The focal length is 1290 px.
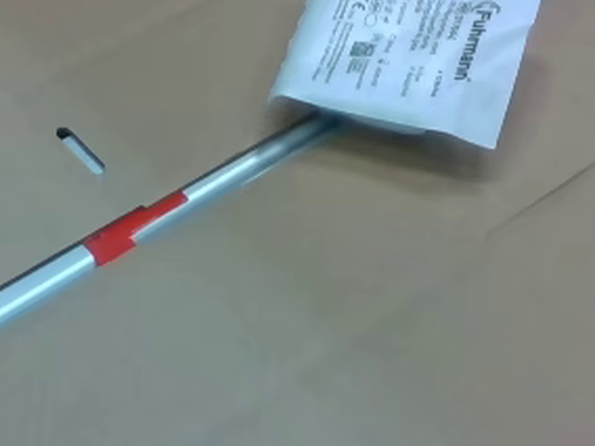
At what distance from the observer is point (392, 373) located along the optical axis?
41.4cm

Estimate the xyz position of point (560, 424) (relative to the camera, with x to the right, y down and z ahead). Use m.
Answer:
(0.082, 0.063, 0.406)

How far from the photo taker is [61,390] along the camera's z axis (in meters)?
0.403

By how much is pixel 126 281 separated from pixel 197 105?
0.284ft

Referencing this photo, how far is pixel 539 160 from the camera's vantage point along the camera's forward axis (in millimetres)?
478

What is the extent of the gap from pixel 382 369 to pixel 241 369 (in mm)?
45

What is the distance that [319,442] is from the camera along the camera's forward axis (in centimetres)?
39.6

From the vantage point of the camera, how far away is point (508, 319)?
43.1 cm

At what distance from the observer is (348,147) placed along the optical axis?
0.477 metres

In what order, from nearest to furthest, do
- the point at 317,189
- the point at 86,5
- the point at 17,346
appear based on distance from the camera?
the point at 17,346 < the point at 317,189 < the point at 86,5

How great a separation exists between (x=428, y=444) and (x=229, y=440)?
2.41 inches

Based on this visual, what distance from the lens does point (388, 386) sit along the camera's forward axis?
1.349ft

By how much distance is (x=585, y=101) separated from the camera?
1.636 ft

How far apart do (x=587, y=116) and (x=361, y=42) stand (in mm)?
91

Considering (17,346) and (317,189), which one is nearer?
(17,346)

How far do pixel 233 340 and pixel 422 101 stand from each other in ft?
0.360

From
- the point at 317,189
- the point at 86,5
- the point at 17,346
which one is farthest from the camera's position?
the point at 86,5

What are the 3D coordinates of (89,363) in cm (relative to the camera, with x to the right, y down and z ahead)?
(-6.7, 4.5, 41.0)

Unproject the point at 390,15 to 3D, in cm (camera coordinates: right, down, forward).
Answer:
(3.4, -7.6, 48.3)

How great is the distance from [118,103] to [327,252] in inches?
4.08

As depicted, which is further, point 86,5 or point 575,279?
point 86,5

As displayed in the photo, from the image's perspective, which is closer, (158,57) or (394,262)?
(394,262)

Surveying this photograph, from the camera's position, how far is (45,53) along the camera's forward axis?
1.643 feet
